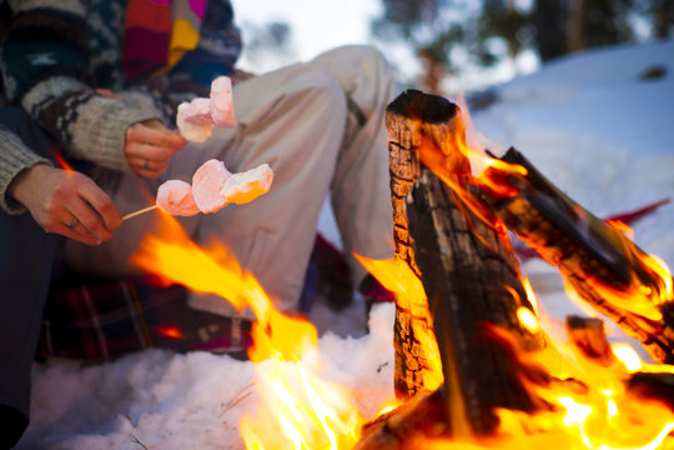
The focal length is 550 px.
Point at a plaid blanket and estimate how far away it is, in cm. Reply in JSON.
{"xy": [170, 314], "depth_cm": 95.2}
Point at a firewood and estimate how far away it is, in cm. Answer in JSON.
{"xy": [403, 175], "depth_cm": 58.5}
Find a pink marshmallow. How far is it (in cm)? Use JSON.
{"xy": [210, 185], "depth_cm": 60.3}
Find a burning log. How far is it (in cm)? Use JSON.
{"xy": [449, 284], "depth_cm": 50.8}
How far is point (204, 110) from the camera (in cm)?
68.4
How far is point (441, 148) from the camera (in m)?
0.55
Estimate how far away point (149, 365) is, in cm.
91.2
